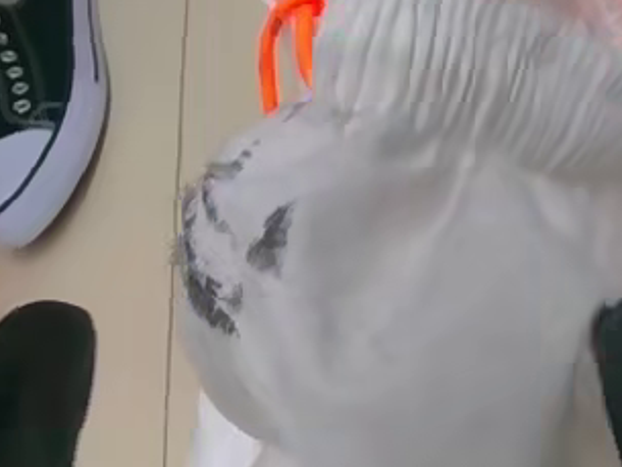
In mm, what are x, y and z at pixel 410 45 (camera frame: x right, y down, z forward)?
(12, -22, 95)

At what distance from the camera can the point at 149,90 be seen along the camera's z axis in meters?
0.496

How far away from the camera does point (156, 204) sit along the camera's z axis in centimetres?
44.6

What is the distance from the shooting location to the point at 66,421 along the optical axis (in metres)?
0.088

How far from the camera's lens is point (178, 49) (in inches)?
19.53

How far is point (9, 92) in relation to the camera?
1.627 feet

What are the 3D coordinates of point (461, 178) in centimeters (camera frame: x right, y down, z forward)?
(1.8, -0.7, 10.0)

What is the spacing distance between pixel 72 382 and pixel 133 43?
0.469m

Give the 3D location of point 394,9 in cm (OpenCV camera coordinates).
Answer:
(1.0, -2.6, 9.5)

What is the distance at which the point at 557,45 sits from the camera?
0.099m

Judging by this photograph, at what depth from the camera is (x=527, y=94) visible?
9.9 cm

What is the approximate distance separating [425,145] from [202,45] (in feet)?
1.328

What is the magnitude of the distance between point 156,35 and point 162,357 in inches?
8.96

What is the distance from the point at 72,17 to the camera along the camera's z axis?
1.771ft

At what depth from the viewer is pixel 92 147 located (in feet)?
1.591

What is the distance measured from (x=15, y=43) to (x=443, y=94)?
1.602 ft

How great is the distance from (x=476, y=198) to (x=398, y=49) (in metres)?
0.020
